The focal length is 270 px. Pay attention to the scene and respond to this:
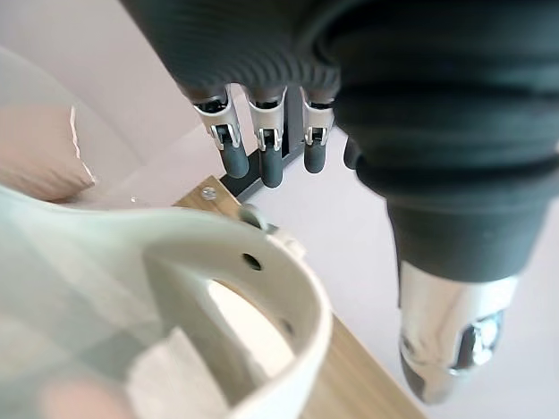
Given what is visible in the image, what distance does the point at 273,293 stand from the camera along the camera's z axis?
188mm

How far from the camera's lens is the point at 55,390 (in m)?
0.148

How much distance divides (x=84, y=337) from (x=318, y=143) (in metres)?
0.189

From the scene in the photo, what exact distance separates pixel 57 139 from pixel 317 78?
84.9cm

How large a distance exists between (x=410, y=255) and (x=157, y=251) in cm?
18.3

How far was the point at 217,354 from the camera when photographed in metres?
0.196

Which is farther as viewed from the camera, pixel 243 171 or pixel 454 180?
pixel 243 171

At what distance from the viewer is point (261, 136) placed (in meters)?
0.160

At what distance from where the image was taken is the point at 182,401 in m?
0.166

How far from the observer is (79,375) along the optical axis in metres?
0.155

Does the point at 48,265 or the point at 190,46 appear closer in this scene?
the point at 190,46

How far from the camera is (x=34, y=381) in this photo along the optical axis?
5.92 inches

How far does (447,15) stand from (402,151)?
0.070ft

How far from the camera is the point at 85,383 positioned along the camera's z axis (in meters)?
0.151

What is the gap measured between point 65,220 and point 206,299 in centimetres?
10.7

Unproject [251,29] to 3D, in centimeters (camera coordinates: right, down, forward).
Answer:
(-0.6, -3.7, 5.7)

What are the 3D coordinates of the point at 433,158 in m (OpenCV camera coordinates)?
(0.029, -0.010, 0.049)

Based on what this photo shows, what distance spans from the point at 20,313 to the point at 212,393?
127 millimetres

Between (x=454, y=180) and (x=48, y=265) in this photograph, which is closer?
(x=454, y=180)

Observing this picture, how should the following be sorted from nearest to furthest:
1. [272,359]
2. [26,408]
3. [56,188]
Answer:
1. [26,408]
2. [272,359]
3. [56,188]

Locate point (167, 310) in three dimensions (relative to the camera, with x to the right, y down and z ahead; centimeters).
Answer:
(-8.2, 7.4, 19.9)

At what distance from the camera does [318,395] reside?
13.6 cm

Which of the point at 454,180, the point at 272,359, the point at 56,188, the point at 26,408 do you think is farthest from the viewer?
the point at 56,188
